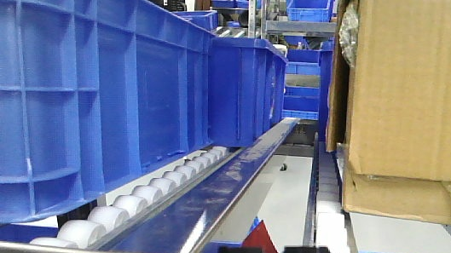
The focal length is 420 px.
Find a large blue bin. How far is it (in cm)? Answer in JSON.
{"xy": [105, 71], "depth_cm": 32.4}
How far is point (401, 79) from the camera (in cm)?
31.2
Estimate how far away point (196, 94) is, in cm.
58.4
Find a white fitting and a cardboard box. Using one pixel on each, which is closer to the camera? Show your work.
White fitting: at (80, 232), depth ≈ 27.9 cm
Cardboard box: at (444, 100), depth ≈ 30.8 cm
Depths: 27.9 < 30.8
Closer: white fitting
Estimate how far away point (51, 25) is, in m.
0.256
